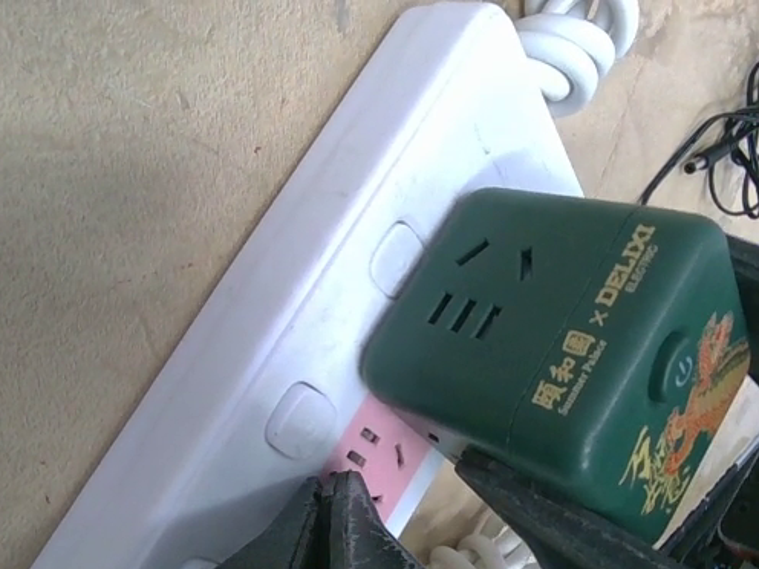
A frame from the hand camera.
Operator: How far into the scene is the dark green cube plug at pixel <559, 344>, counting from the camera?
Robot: 11.7 centimetres
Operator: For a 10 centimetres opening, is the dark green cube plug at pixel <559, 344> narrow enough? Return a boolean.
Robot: true
